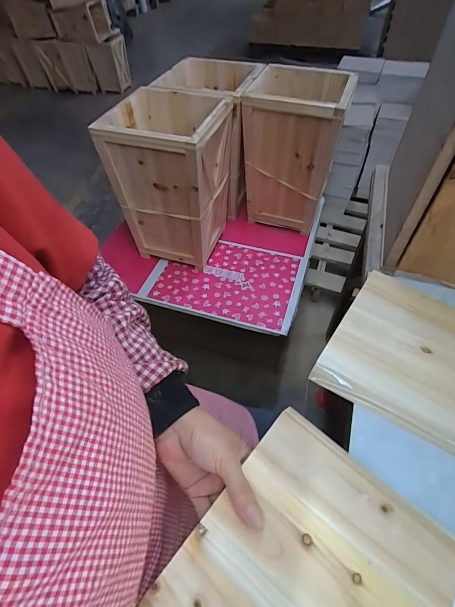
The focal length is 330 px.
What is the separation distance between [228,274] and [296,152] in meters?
0.369

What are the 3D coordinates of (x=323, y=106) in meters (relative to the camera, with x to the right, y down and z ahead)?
(0.216, -0.441, 0.741)

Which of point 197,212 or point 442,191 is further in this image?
point 197,212

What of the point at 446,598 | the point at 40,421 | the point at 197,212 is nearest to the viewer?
the point at 40,421

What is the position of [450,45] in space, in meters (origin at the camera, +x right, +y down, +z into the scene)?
(0.361, -0.418, 0.537)

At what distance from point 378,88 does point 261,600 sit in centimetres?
182.8

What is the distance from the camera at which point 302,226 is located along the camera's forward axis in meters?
1.026

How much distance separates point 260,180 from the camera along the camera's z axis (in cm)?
96.0

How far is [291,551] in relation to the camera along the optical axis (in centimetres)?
29.5

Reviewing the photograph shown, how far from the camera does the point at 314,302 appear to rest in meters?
1.403

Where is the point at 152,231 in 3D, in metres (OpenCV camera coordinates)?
(-0.203, -0.195, 0.891)

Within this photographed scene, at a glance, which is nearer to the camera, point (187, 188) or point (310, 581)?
point (310, 581)

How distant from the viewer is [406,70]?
1.512 m

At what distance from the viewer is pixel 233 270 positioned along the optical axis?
0.956 m

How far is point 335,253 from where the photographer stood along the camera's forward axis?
145.0 centimetres

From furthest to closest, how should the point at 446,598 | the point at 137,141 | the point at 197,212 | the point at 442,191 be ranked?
the point at 197,212
the point at 137,141
the point at 442,191
the point at 446,598

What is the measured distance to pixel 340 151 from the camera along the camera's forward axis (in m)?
1.388

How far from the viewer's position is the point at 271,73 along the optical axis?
913mm

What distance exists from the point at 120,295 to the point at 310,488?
0.276m

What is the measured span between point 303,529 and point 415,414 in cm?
19.9

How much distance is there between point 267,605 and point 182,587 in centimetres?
7.2

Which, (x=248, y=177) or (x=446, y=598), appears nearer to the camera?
(x=446, y=598)

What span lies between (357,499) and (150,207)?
0.730 metres
